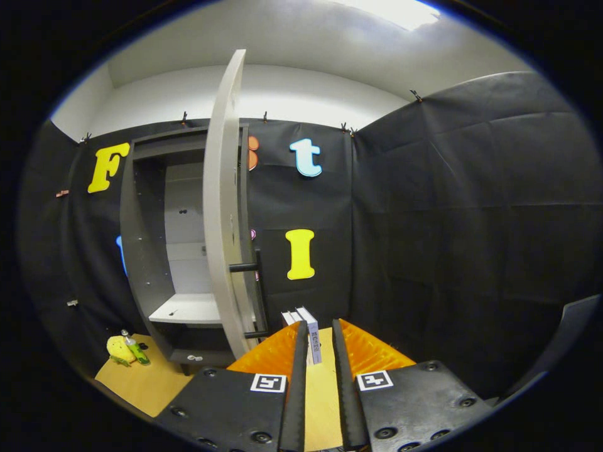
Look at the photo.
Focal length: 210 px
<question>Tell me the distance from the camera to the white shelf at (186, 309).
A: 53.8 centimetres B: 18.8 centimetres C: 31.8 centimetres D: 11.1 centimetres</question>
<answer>A</answer>
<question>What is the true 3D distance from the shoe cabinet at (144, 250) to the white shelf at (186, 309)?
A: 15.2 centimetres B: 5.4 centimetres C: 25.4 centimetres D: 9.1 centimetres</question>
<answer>C</answer>
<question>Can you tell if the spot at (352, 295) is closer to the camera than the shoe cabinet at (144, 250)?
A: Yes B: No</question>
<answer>B</answer>
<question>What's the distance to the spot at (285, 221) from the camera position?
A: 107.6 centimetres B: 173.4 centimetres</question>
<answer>A</answer>
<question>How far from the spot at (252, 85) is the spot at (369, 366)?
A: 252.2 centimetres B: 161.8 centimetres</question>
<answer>B</answer>
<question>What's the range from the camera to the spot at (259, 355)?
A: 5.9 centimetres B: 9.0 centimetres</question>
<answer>B</answer>
